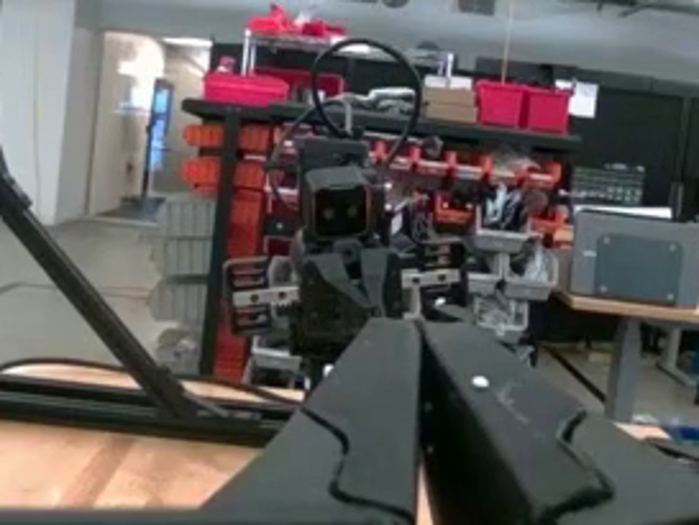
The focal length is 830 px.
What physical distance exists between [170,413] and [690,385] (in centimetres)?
348.7

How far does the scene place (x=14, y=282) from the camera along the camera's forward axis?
3659mm

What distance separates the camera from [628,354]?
2.548 metres

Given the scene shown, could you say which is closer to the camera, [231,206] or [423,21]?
[231,206]

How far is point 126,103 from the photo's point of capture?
4737 millimetres

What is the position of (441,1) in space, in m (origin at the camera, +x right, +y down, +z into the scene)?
(0.537, -1.525, 4.746)

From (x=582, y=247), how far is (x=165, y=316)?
129.8 centimetres

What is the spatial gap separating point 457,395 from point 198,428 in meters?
0.701

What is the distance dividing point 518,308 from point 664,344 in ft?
6.963

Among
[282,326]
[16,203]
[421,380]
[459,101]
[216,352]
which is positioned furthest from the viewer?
[216,352]

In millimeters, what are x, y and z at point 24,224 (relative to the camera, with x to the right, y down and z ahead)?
(-287, -34, 724)

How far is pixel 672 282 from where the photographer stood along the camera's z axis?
2243 millimetres

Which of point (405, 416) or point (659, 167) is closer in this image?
point (405, 416)

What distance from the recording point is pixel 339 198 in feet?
2.010

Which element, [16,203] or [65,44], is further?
[65,44]

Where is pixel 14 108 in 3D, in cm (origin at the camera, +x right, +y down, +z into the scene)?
(-191.7, -87.8, 463.7)

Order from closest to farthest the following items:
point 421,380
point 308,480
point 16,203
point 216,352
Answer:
1. point 308,480
2. point 421,380
3. point 16,203
4. point 216,352

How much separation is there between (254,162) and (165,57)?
2590 millimetres

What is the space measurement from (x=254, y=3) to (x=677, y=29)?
8.004ft

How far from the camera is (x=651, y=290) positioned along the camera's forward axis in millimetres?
2244

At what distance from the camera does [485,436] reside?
0.071 m

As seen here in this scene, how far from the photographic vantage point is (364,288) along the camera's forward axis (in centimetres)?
56.5

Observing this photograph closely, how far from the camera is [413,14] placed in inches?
186.70
